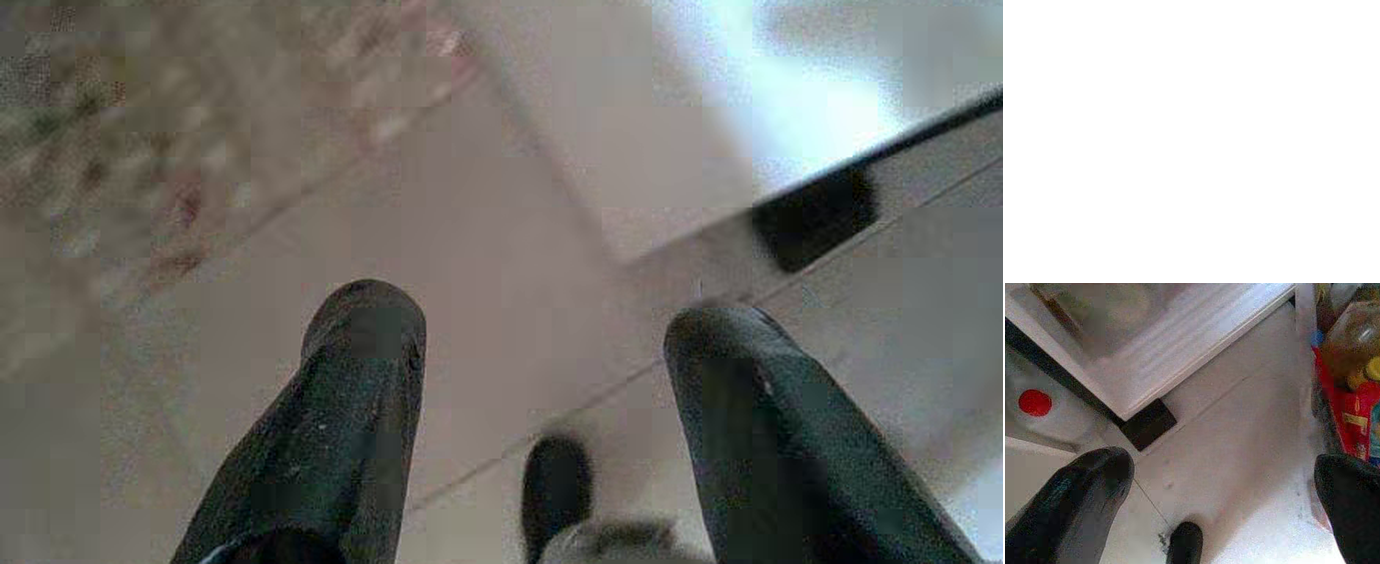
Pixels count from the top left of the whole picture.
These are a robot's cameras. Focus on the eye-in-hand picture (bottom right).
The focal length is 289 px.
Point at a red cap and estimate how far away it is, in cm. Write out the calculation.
Position in the image: (1037, 404)
Endpoints: (1030, 415), (1040, 390)
Size in the image = sqrt((1040 - 1030)^2 + (415 - 390)^2) = 27 px
Physical size ≈ 4.3 cm
Distance from the camera = focal length * physical size / size in the image = 289 * 4.3 / 27 = 46.0 cm
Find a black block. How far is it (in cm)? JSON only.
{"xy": [1146, 423], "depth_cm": 62.9}
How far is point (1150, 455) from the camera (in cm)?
64.9
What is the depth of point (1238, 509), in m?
0.632
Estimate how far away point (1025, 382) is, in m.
0.432
